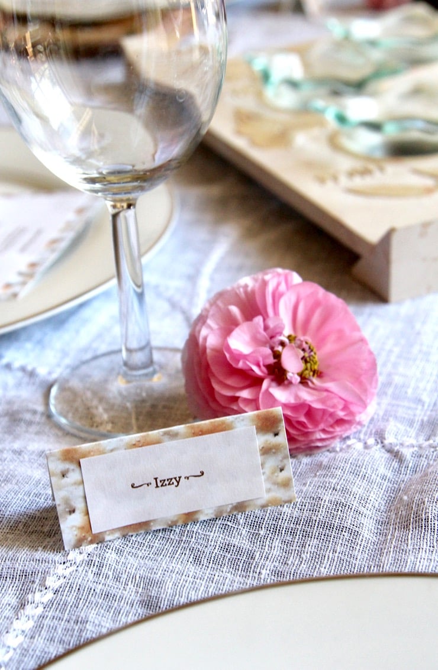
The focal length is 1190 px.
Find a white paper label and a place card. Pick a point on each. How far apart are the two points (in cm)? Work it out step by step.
White paper label: at (171, 478), depth ≈ 42.6 cm
Place card: at (171, 476), depth ≈ 42.5 cm
Difference in the image plane ≈ 0.1 cm
Depth difference = 42.6 − 42.5 = 0.1 cm
Distance = √(difference in the image plane² + depth difference²) = √(0.1² + 0.1²) = 0.1 cm
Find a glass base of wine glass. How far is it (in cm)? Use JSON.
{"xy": [119, 398], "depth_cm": 51.2}
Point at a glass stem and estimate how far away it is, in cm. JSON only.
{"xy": [131, 295], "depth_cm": 48.5}
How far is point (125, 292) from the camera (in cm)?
48.5
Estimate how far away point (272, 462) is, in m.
0.432
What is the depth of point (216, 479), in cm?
42.9
